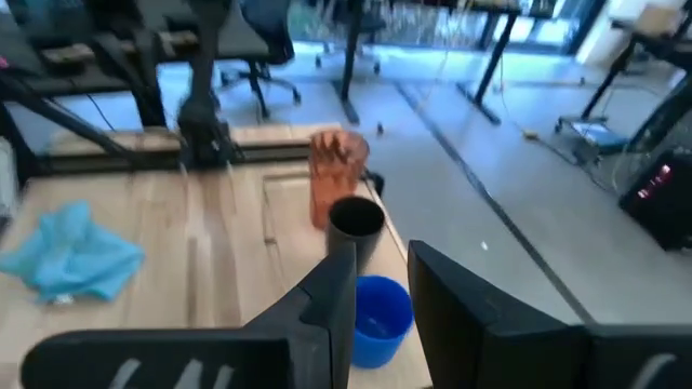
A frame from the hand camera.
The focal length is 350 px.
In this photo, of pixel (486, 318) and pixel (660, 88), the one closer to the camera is pixel (486, 318).
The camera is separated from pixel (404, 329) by 436 millimeters.
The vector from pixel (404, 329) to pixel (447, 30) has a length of 4379 millimeters.
